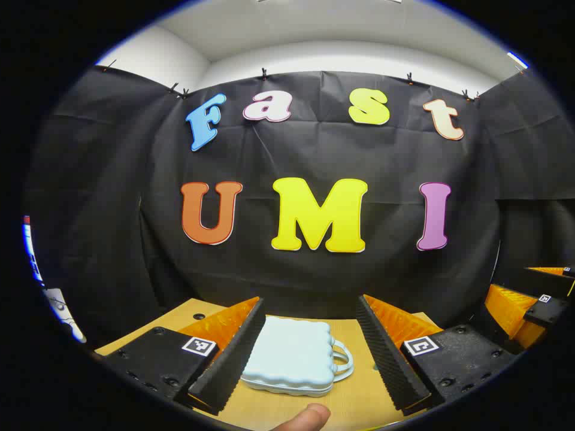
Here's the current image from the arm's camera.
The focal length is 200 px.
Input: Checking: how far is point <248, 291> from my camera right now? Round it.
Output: ~73 cm
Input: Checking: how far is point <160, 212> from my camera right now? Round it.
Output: ~78 cm
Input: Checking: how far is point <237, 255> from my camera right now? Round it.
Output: ~74 cm
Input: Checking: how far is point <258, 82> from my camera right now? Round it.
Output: ~77 cm
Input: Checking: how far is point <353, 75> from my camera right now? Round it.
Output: ~68 cm
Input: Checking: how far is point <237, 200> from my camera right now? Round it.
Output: ~75 cm
